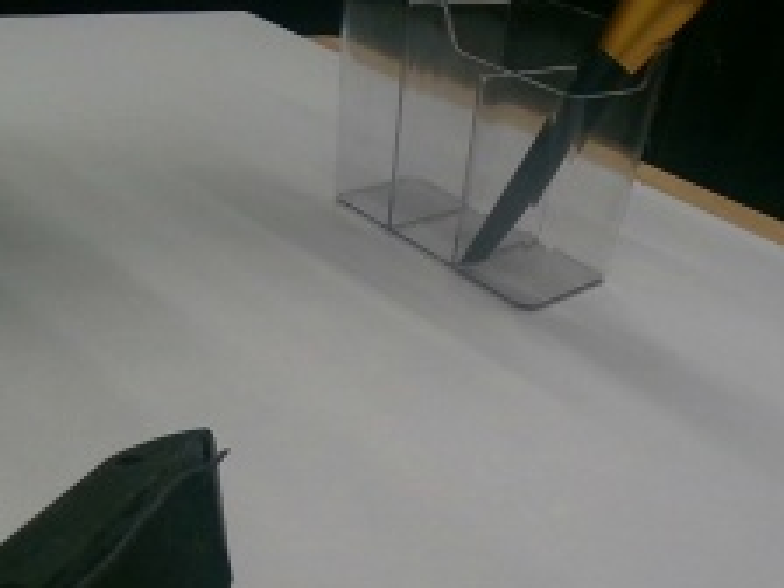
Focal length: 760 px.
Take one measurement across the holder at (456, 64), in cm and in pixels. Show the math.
Physical size ≈ 13.3 cm
Opposite edges: (342, 96), (631, 181)
Size in pixels = √((631 − 342)² + (181 − 96)²) = 301 px
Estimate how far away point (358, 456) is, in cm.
22.5
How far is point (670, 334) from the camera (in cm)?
31.9
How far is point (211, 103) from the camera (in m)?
0.439
